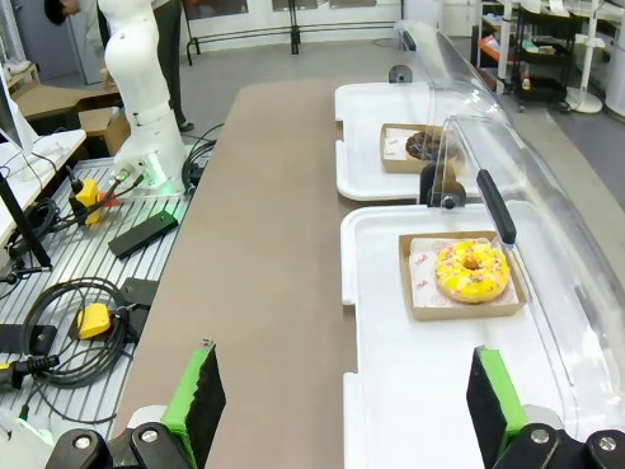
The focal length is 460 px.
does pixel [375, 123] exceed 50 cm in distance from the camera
yes
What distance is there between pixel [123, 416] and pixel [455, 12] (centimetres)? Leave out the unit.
448.5
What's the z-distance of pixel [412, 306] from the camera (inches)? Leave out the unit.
20.8
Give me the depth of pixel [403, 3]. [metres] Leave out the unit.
3.753
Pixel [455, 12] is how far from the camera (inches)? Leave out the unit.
155.0
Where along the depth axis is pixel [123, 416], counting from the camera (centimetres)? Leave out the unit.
45.7
